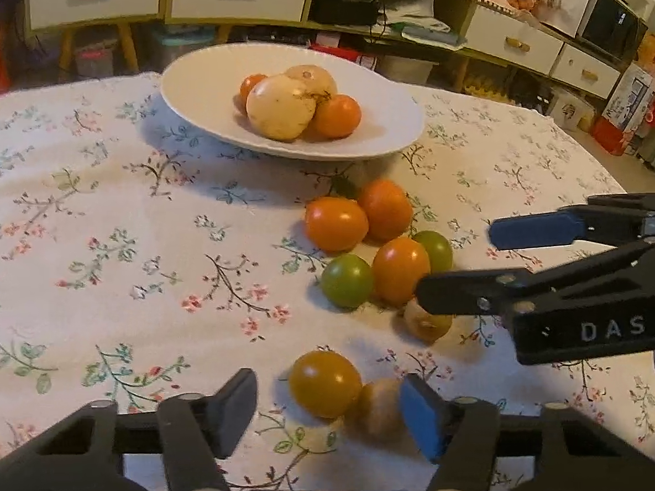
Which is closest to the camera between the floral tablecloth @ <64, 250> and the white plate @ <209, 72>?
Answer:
floral tablecloth
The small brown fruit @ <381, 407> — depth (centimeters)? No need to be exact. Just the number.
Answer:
16
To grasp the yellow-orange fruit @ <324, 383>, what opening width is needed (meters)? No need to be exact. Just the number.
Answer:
0.03
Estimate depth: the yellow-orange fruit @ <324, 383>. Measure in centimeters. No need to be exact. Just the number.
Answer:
16
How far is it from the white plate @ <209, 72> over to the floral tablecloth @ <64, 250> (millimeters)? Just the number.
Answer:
202
